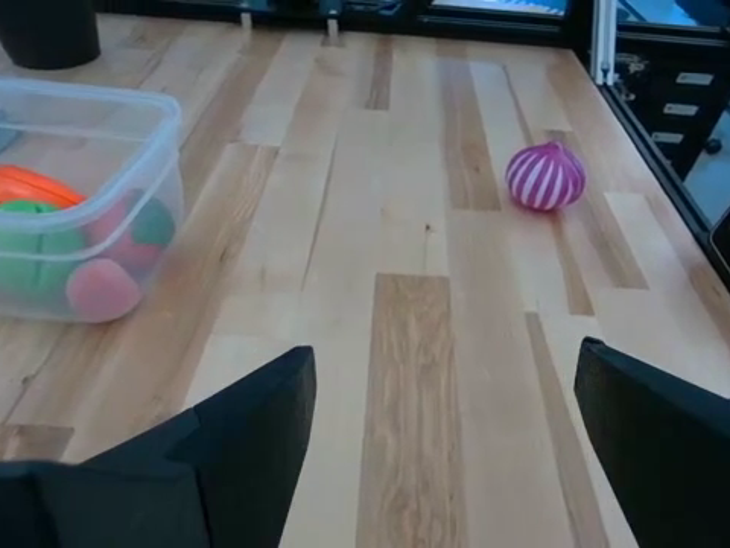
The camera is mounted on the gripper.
Query: I want to know how far the point at 618,320 is from the camera. Answer in centimetres. Digits only.
Result: 28.9
Query: I want to know how far the point at 390,493 is from the camera. Answer in centimetres. Digits only.
Result: 21.3
Query: I want to know how far the point at 707,515 is from the camera. Answer in centimetres. Digits only.
Result: 6.3
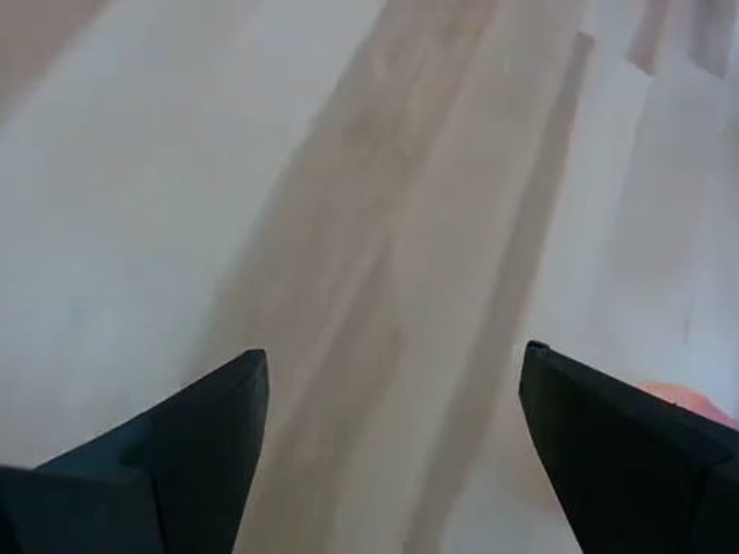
Query: I want to know how far the point at 621,163 is from the camera. Answer in centimetres. Digits only.
Result: 23.2
Query: I want to know how far the point at 280,205 is from the camera. Answer in centimetres. Digits only.
Result: 17.8
Query: I want to know how far the point at 60,390 is from the camera. Answer in centimetres. Digits only.
Result: 14.2
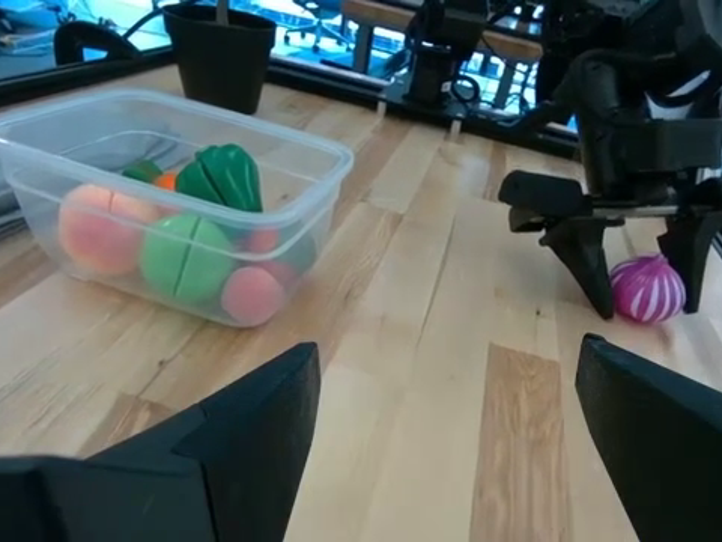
Query: I want to know how far the point at 381,259 is from the camera. Answer in centimetres. Digits only.
Result: 37.4
Query: I want to know how far the point at 548,273 is from the camera. Answer in centimetres. Digits only.
Result: 39.6
Query: I want to know how far the point at 81,143 is from the camera. Answer in centimetres. Digits only.
Result: 31.9
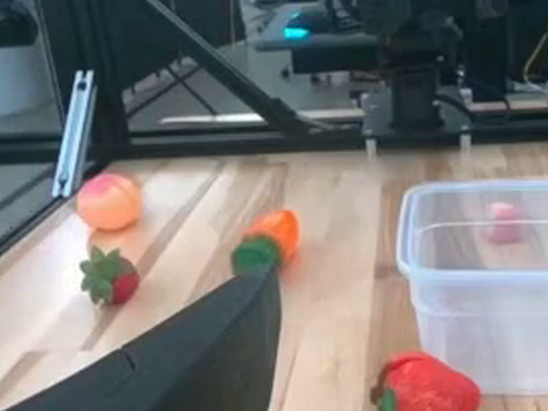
Query: I want to know how far the point at 437,345 is from the camera. Answer in centimetres. Digits only.
Result: 33.8
Query: I want to know how far the point at 201,345 is from the camera. Answer in centimetres. Digits only.
Result: 7.8
Query: I want to know how far the point at 490,140 is from the camera. Answer in centimetres. Digits only.
Result: 72.7
